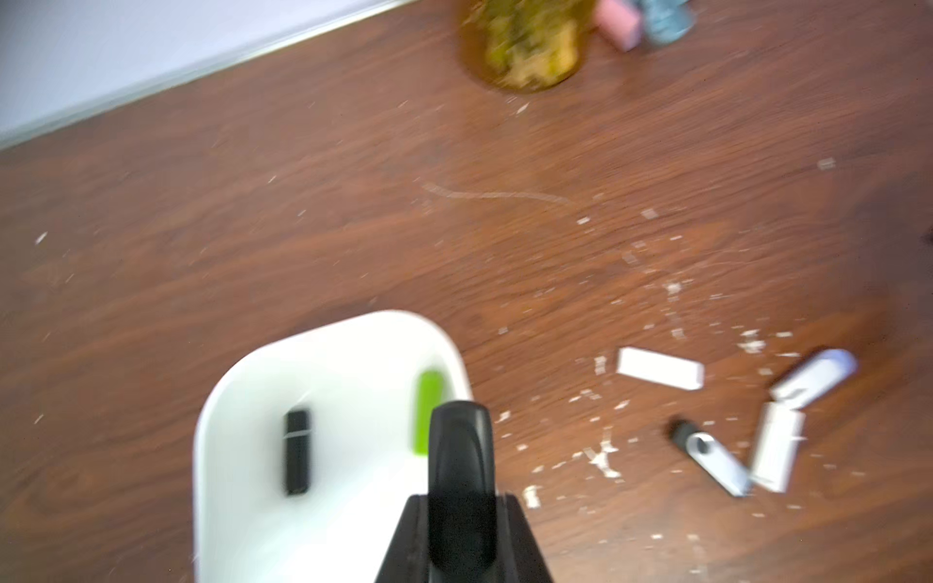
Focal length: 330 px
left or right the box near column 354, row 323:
left
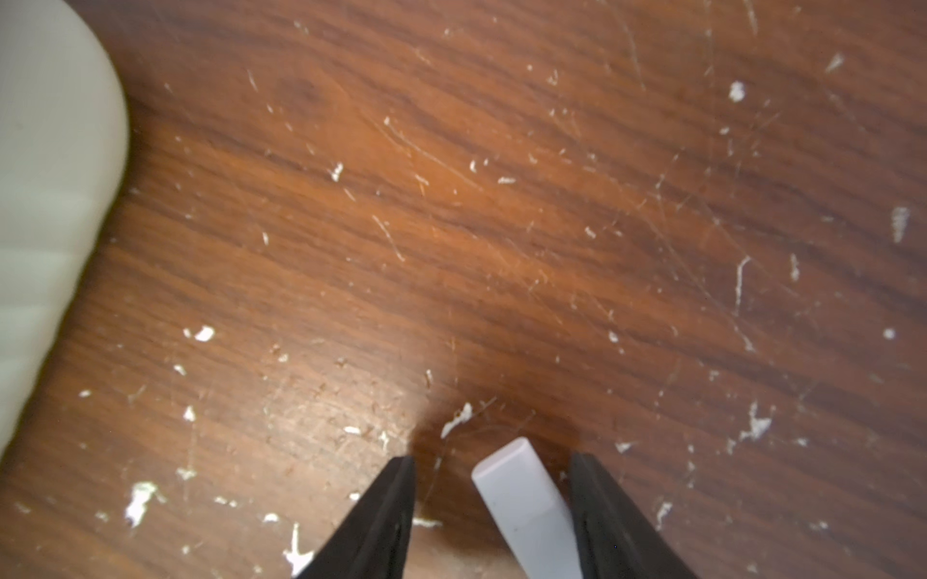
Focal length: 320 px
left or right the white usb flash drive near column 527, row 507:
right
